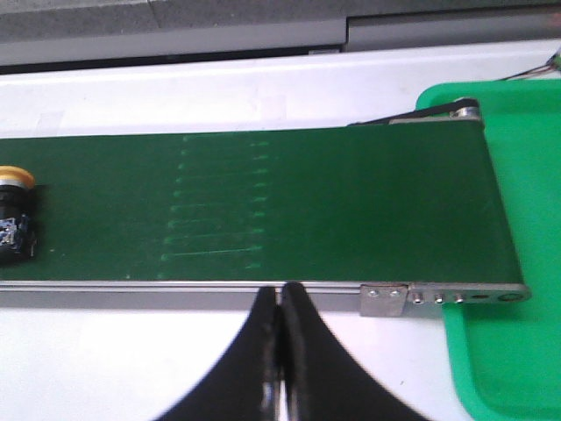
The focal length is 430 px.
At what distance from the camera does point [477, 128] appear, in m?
0.369 m
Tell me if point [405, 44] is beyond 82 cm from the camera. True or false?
False
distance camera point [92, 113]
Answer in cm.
52.3 cm
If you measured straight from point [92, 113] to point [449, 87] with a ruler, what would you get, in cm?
40.6 cm
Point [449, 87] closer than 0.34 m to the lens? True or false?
False
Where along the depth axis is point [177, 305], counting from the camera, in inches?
15.5 in
